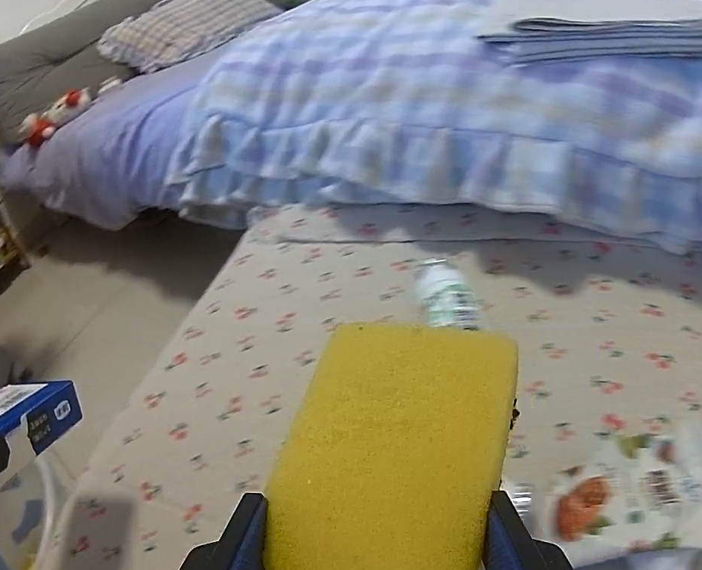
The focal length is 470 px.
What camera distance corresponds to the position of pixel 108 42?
140.5 centimetres

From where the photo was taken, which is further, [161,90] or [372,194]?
[161,90]

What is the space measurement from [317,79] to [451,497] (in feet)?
1.356

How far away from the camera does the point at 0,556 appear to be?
0.323 m

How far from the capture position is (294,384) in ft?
0.962

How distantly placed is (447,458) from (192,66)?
1.237m

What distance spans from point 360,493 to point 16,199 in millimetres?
1926

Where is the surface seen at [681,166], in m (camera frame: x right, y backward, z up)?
(0.208, -0.241, 0.089)

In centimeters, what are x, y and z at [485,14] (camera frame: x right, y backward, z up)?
(10.8, -34.7, 24.2)

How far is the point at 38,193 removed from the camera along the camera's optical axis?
1182 millimetres

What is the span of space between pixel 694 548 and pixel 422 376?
15.5 cm

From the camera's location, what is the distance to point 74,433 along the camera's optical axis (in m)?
0.741

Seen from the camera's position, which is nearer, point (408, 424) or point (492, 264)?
point (408, 424)

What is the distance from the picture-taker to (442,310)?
26.7cm

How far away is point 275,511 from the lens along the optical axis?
4.31 inches

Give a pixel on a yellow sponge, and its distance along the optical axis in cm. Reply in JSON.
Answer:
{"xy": [395, 471], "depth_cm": 11.0}

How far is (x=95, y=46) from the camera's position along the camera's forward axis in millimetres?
1400
